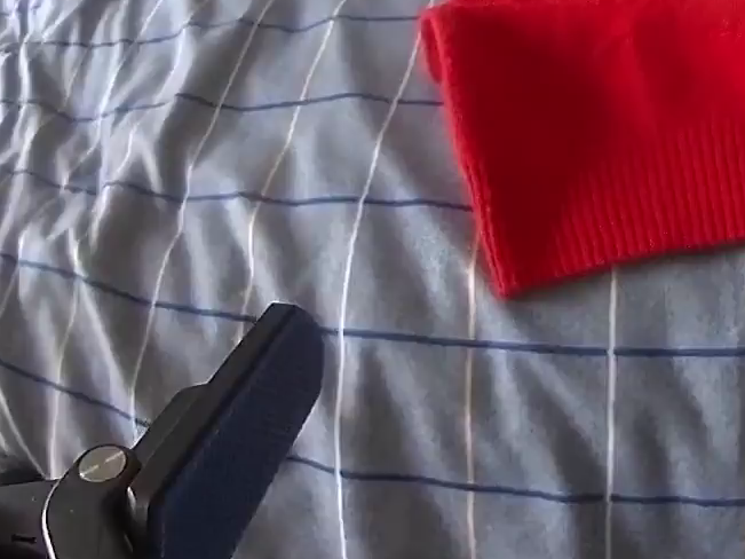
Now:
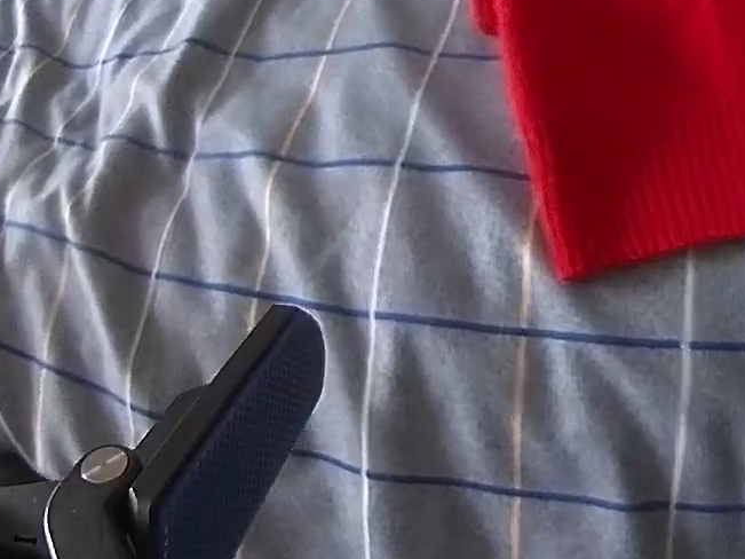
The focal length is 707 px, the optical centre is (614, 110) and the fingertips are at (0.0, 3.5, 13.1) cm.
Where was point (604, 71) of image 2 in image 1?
[537, 112]
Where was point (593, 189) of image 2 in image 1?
[527, 216]
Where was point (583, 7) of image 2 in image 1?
[519, 56]
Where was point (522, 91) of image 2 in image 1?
[463, 133]
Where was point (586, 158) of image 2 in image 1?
[520, 189]
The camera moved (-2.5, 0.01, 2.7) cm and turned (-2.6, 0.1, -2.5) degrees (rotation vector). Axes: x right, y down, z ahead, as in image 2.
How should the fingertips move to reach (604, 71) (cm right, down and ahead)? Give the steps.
Same point in image 1: (537, 112)
Lens distortion: small
Corrected for the turn = (537, 112) rotated by (2.6, -0.1, 2.5) degrees = (536, 77)
Parallax in x = 536 - 604 = -68 px
Pixels from centre = 536 - 614 = -78 px
Depth = (focal length * move right - pixels from centre * move ahead) / parallax = (707 * (-2.5) - (-78) * 2.7) / (-68) = (-1767.5 - (-210.6)) / (-68) = -1556.9 / (-68) = 22.9 cm
Right of the camera = (x - centre x) * depth / focal length = (604 - 614) * 22.9 / 707 = -0.3 cm
Down from the camera = (y - centre y) * depth / focal length = (71 - 110) * 22.9 / 707 = -1.3 cm
From the fingertips = (right, down, depth) - fingertips = (-0.3, -1.3, 22.9) - (0.0, 3.5, 13.1) = (-0.3, -4.8, 9.8) cm
Between the fingers? no
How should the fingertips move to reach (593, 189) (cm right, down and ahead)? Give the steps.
Same point in image 1: (527, 216)
Lens distortion: small
Corrected for the turn = (527, 216) rotated by (2.6, -0.1, 2.5) degrees = (522, 180)
Parallax in x = 522 - 593 = -71 px
Pixels from centre = 522 - 614 = -92 px
Depth = (focal length * move right - pixels from centre * move ahead) / parallax = (707 * (-2.5) - (-92) * 2.7) / (-71) = (-1767.5 - (-248.4)) / (-71) = -1519.1 / (-71) = 21.4 cm
Right of the camera = (x - centre x) * depth / focal length = (593 - 614) * 21.4 / 707 = -0.6 cm
Down from the camera = (y - centre y) * depth / focal length = (189 - 110) * 21.4 / 707 = 2.4 cm
From the fingertips = (right, down, depth) - fingertips = (-0.6, 2.4, 21.4) - (0.0, 3.5, 13.1) = (-0.6, -1.1, 8.3) cm
Between the fingers? no
